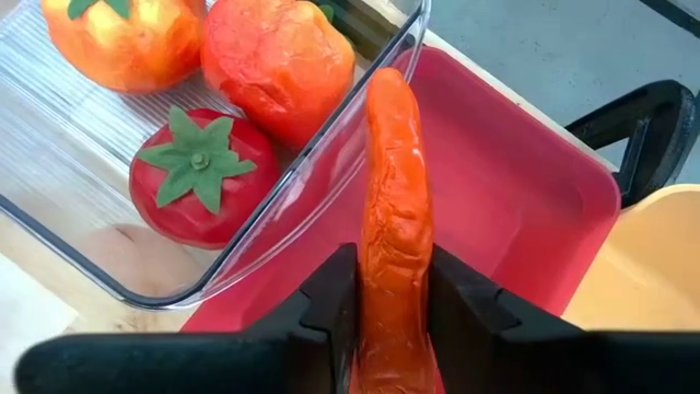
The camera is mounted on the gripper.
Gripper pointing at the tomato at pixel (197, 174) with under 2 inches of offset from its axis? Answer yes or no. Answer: no
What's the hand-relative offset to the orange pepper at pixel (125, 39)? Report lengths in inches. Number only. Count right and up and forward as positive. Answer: -4.6, 2.6, 3.4
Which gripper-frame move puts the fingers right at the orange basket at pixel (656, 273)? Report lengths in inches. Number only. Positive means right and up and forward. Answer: 6.9, -2.5, 3.6
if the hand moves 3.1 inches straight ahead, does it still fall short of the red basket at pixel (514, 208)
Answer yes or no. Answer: yes
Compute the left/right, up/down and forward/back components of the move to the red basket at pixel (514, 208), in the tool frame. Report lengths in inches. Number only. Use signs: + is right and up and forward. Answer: 3.6, -1.2, 4.4
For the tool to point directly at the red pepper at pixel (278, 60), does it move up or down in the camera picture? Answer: up
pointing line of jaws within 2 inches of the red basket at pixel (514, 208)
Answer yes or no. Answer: no
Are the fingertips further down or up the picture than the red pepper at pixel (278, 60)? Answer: down
